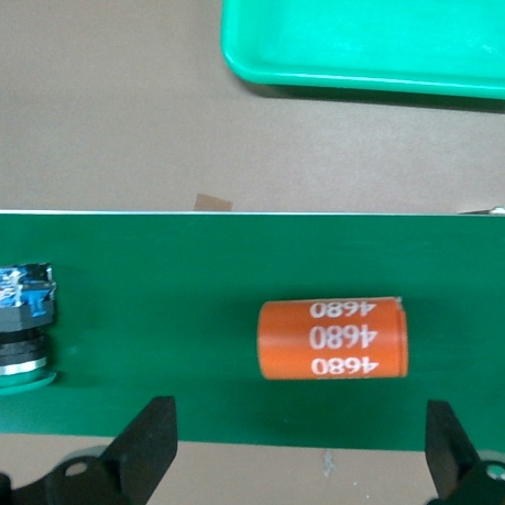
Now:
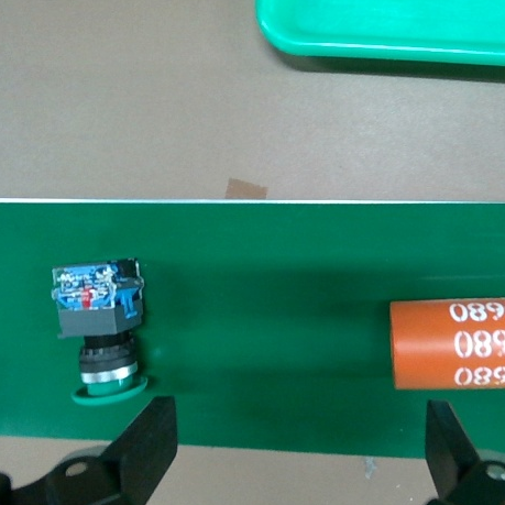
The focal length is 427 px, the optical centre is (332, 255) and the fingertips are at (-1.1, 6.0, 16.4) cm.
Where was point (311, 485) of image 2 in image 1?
[272, 483]
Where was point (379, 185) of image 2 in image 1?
[334, 200]
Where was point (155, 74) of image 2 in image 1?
[131, 98]
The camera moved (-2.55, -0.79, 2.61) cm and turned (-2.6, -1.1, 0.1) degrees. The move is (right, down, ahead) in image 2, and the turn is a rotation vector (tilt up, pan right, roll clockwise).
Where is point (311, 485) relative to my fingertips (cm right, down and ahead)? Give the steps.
In image 1: (272, 483)
Lens distortion: small
Corrected for the turn = (272, 483) rotated by (2.6, 1.1, -0.1) degrees = (282, 458)
Disparity in x = 282 − 311 = -29 px
Pixels from centre = 282 − 332 = -50 px
Depth = (focal length × move right − pixels from centre × move ahead) ÷ disparity = (427 × (-2.55) − (-50) × 2.61) ÷ (-29) = (-1088.85 − (-130.5)) ÷ (-29) = -958.35 ÷ (-29) = 33.0 cm
Right of the camera ≈ -1.6 cm
Down from the camera ≈ 17.9 cm
From the fingertips = (right, down, depth) − fingertips = (-1.6, 17.9, 33.0) − (-1.1, 6.0, 16.4) = (-0.5, 11.9, 16.6) cm
Would the fingertips close on that exact spot? no
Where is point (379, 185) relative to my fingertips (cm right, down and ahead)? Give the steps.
In image 1: (334, 200)
Lens distortion: small
Corrected for the turn = (334, 200) rotated by (2.6, 1.1, -0.1) degrees = (342, 180)
Disparity in x = 342 − 379 = -37 px
Pixels from centre = 342 − 332 = 10 px
Depth = (focal length × move right − pixels from centre × move ahead) ÷ disparity = (427 × (-2.55) − 10 × 2.61) ÷ (-37) = (-1088.85 − 26.1) ÷ (-37) = -1114.95 ÷ (-37) = 30.1 cm
Right of the camera = (x − centre x) × depth ÷ focal length = (379 − 332) × 30.1 ÷ 427 = 3.3 cm
Down from the camera = (y − centre y) × depth ÷ focal length = (185 − 255) × 30.1 ÷ 427 = -4.9 cm
From the fingertips = (right, down, depth) − fingertips = (3.3, -4.9, 30.1) − (-1.1, 6.0, 16.4) = (4.4, -10.9, 13.7) cm
Would the fingertips close on that exact spot? no
